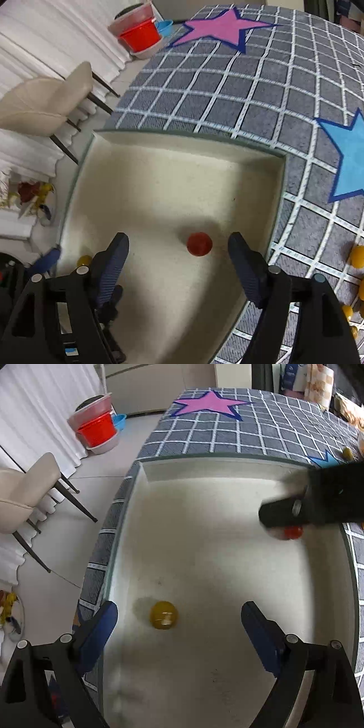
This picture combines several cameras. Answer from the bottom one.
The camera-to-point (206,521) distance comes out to seventeen centimetres.
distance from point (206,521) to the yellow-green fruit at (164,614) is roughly ten centimetres
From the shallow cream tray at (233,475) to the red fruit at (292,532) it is ten centimetres.
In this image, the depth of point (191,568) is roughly fifteen centimetres.
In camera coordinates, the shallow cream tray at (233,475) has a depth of nineteen centimetres.
